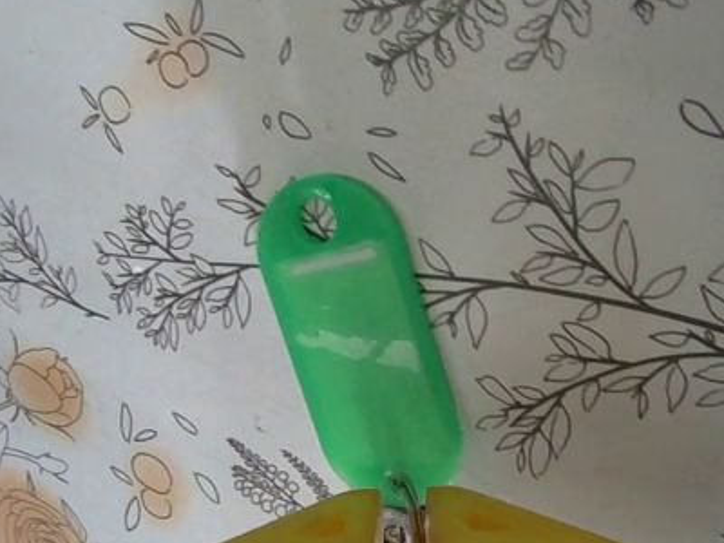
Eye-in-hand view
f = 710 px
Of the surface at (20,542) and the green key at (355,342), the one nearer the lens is the green key at (355,342).
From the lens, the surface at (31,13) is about 108mm away.
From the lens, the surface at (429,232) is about 91mm away.
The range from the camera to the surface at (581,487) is 92mm.
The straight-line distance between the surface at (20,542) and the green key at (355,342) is 101mm.
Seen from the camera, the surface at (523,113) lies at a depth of 81mm.
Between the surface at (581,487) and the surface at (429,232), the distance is 39mm.
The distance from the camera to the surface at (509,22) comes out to 79mm.
